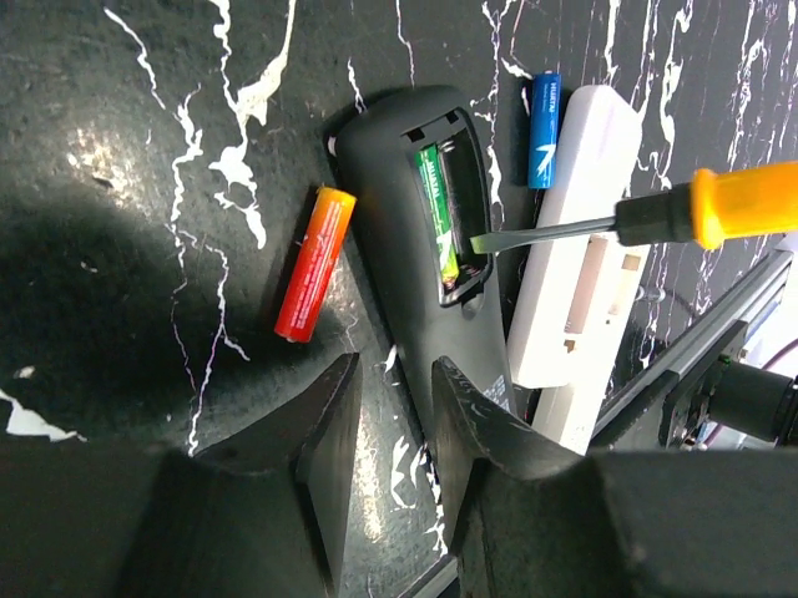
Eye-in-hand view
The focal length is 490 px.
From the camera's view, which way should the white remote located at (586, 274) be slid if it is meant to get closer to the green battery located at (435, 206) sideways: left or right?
left
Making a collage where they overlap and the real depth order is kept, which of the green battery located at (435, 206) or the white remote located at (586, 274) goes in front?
the green battery
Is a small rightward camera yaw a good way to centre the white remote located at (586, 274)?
yes
